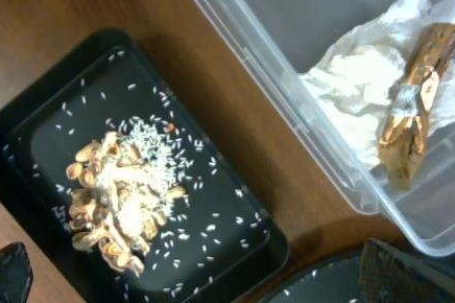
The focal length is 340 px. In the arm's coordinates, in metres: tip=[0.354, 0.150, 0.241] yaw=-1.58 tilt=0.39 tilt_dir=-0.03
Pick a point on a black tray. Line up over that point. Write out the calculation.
Black tray: at (24, 145)
Where the gripper would land: (194, 156)
Gap right in the picture ≈ -0.170 m
Gap up in the picture ≈ 0.009 m
Picture right, in the arm's axes = (cos(yaw), sin(yaw)) = (cos(-1.58), sin(-1.58)) = (-0.009, -1.000)
Picture up, in the arm's axes = (-sin(yaw), cos(yaw)) = (1.000, -0.009)
Move = gap right × picture right + gap up × picture up = -0.170 × (-0.009, -1.000) + 0.009 × (1.000, -0.009) = (0.011, 0.170) m
New position = tip + move = (0.354, 0.150) + (0.011, 0.170) = (0.365, 0.320) m
Length of the move = √(0.011² + 0.170²) = 0.170 m
Already lined up (within 0.02 m)? 0.170 ≥ 0.02, so no
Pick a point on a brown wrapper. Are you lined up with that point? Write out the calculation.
Brown wrapper: at (402, 142)
Where the gripper would land: (194, 156)
Gap right in the picture ≈ 0.186 m
Gap up in the picture ≈ 0.020 m
Picture right, in the arm's axes = (cos(yaw), sin(yaw)) = (cos(-1.58), sin(-1.58)) = (-0.009, -1.000)
Picture up, in the arm's axes = (-sin(yaw), cos(yaw)) = (1.000, -0.009)
Move = gap right × picture right + gap up × picture up = 0.186 × (-0.009, -1.000) + 0.020 × (1.000, -0.009) = (0.018, -0.186) m
New position = tip + move = (0.354, 0.150) + (0.018, -0.186) = (0.372, -0.036) m
Length of the move = √(0.018² + (-0.186)²) = 0.187 m
Lined up (within 0.02 m)? 0.187 ≥ 0.02, so no
